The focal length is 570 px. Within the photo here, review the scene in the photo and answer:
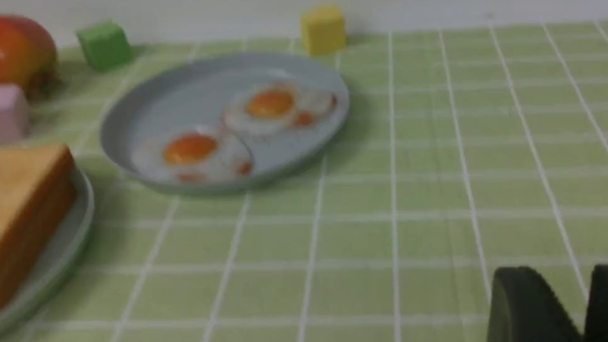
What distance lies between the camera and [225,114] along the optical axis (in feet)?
1.487

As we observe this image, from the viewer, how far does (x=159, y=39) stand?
0.595 meters

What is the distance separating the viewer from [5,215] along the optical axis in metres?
0.324

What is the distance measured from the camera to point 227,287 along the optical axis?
31.6 centimetres

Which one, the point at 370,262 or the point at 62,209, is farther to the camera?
the point at 62,209

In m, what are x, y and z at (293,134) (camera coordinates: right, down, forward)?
(-0.008, -0.027, 0.425)

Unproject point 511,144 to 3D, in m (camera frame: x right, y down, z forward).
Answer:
(0.145, -0.019, 0.391)

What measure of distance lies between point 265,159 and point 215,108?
89mm

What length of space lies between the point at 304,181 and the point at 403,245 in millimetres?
89

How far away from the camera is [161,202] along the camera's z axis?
0.383 m

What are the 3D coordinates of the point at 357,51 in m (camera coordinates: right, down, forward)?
(0.050, -0.112, 0.530)

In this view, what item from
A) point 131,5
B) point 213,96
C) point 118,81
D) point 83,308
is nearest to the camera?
point 83,308

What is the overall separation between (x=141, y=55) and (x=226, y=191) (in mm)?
258

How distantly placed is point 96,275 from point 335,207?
0.147 metres

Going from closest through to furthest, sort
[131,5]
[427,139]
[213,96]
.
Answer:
[427,139]
[213,96]
[131,5]

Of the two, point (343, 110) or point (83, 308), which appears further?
point (343, 110)

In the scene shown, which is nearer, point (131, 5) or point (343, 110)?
point (343, 110)

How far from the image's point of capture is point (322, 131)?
42.5cm

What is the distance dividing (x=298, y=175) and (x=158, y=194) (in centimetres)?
9.6

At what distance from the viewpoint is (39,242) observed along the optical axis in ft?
1.138

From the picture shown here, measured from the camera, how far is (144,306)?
1.029 feet

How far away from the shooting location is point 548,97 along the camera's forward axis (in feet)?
1.416
